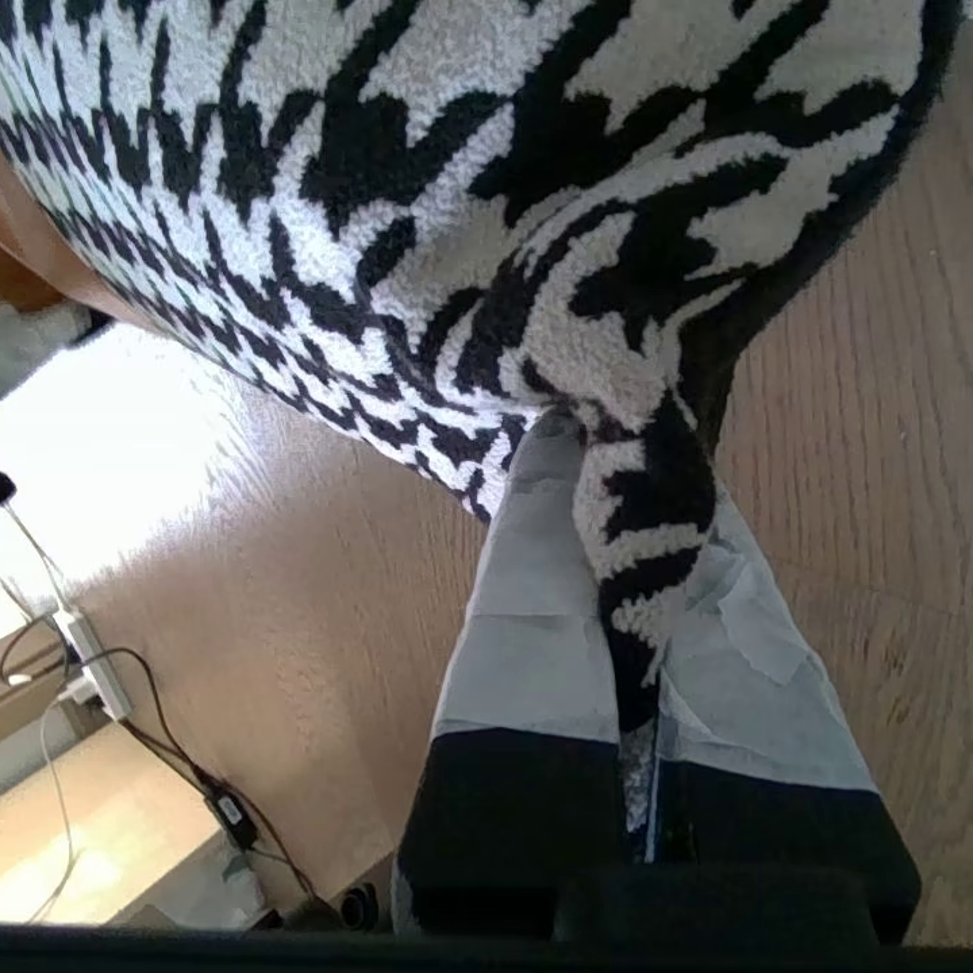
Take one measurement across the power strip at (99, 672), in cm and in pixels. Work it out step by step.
Physical span ≈ 21.8 cm
Edges: (63, 608), (126, 719)
Apparent span = sqrt((126 - 63)^2 + (719 - 608)^2) = 128 px
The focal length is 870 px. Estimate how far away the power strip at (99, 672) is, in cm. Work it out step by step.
Distance = focal length * physical span / apparent span = 870 * 21.8 / 128 = 148.2 cm
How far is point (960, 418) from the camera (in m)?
0.30
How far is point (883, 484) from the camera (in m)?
0.34
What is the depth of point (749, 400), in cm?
35.9
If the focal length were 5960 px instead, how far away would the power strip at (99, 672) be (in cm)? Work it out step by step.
Distance = focal length * physical span / apparent span = 5960 * 21.8 / 128 = 1015.1 cm
